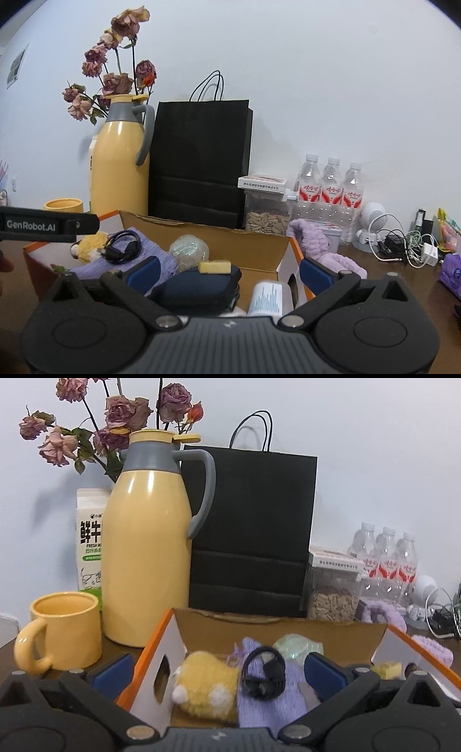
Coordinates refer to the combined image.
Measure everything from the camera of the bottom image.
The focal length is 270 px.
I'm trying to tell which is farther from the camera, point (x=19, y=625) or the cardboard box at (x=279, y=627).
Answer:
point (x=19, y=625)
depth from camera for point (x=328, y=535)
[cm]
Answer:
58.8cm
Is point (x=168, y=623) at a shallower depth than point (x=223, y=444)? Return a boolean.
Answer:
true
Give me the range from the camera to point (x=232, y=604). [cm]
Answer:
50.0cm
